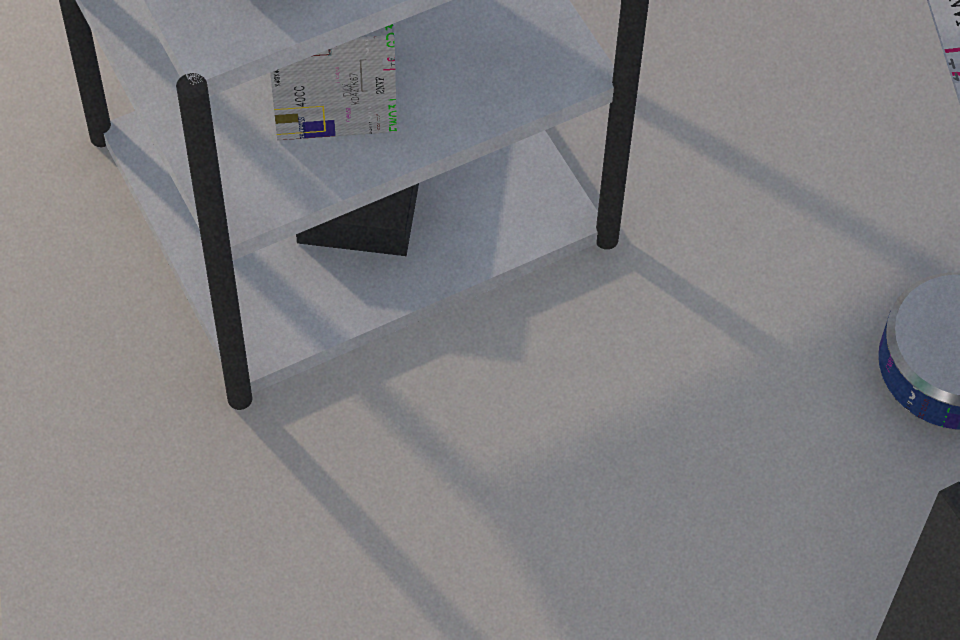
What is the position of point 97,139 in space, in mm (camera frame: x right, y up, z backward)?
(-223, 105, -1328)

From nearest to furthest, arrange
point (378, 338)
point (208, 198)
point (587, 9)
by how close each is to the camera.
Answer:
point (208, 198), point (378, 338), point (587, 9)

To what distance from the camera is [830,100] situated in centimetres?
136.1

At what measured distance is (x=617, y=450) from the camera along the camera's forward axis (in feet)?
4.062

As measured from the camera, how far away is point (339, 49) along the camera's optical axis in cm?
109.6

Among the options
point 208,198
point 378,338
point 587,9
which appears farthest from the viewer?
point 587,9

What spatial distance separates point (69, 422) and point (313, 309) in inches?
5.79

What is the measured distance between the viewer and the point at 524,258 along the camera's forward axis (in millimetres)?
1285

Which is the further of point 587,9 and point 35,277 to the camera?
point 587,9

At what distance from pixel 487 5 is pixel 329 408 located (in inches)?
9.29

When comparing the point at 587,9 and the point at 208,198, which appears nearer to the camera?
the point at 208,198

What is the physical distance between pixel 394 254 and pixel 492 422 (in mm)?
114

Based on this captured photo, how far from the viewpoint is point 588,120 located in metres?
1.350

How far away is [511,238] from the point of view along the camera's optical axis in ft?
4.238

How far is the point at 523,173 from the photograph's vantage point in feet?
4.313

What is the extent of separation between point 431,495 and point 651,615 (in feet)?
0.441

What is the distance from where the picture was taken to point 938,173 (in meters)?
1.335

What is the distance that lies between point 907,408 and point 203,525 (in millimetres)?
388

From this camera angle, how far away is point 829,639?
118.4 cm

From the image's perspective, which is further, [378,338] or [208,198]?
[378,338]

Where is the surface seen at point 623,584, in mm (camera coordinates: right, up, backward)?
(75, -139, -1198)

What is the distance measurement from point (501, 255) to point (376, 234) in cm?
7.3

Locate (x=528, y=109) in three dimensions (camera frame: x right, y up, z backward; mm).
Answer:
(25, 108, -1169)
